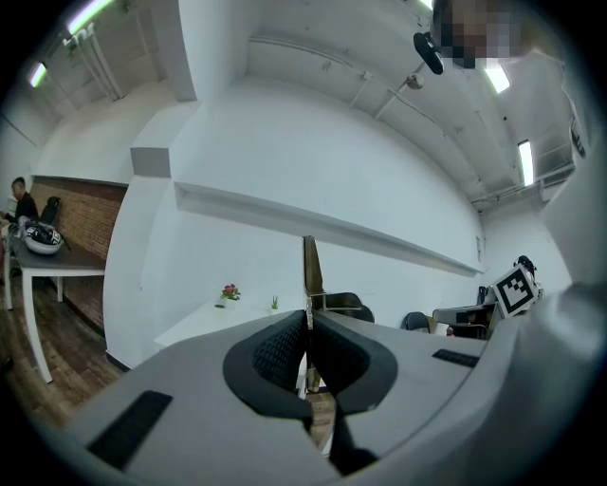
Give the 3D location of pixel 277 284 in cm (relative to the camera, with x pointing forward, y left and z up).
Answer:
(104.3, 20.2, -31.4)

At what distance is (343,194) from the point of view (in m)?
1.11

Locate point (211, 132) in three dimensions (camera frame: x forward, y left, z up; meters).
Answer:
(0.885, 0.770, 0.912)

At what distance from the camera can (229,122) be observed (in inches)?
36.92

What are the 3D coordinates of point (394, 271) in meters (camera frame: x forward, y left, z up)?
(1.367, -0.954, -0.302)

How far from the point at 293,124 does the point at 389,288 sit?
1849mm

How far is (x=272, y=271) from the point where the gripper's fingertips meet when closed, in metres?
0.98

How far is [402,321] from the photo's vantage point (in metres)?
1.33

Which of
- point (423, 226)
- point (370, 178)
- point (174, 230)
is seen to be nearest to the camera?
point (174, 230)

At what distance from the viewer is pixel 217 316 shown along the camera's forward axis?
26.52 inches

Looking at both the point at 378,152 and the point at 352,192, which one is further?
the point at 378,152

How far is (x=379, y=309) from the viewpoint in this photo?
4.121 feet

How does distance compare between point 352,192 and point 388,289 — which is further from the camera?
point 388,289

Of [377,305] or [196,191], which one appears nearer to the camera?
[196,191]

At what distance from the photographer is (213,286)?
36.08 inches

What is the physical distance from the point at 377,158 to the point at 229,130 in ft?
4.81

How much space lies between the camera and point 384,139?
1.44 m

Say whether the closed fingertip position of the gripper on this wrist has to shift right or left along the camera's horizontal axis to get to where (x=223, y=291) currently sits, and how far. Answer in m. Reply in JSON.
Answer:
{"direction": "left", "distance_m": 0.534}

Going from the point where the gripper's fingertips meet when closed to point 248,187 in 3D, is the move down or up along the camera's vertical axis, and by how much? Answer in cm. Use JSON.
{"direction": "up", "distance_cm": 43.4}

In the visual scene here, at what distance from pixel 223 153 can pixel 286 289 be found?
1145 millimetres

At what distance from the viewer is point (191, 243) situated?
0.91 m

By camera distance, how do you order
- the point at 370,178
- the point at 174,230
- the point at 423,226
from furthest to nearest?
the point at 423,226 > the point at 370,178 > the point at 174,230

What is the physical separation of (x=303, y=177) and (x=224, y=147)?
0.67 meters

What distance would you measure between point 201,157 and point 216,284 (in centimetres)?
95.8

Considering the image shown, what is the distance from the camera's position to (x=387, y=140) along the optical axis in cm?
145.1

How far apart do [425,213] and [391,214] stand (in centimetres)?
68.0

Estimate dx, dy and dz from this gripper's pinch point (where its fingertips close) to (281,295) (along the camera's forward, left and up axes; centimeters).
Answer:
(92.8, 18.3, -34.8)
